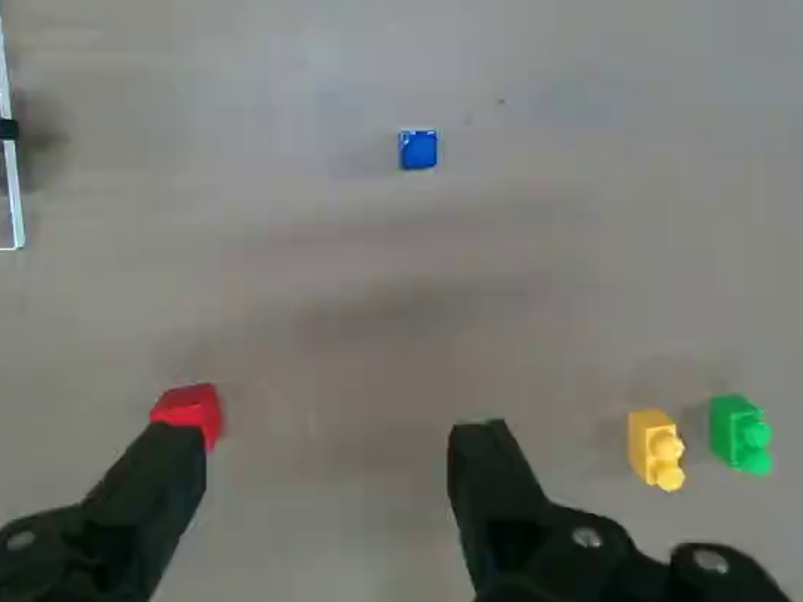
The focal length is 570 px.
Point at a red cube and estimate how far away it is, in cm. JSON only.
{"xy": [190, 410], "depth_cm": 52.1}
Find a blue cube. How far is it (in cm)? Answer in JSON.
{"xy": [417, 148], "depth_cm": 49.5}
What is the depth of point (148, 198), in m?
0.53
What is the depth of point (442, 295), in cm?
55.9
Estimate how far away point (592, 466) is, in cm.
60.0
